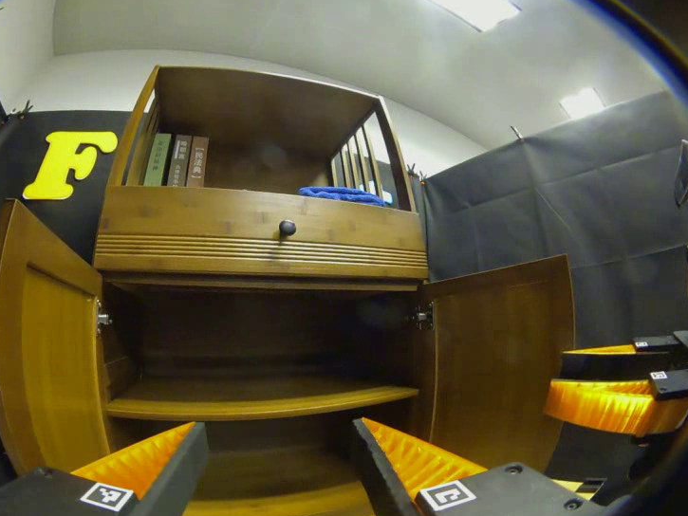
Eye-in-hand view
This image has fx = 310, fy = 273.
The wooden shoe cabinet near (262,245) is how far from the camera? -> That's 17.1 in.
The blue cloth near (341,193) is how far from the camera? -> That's 25.0 in.
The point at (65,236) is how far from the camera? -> That's 23.1 in.
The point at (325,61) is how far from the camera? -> That's 71.4 in.
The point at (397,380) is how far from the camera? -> That's 23.4 in.
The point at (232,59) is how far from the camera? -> That's 60.7 in.
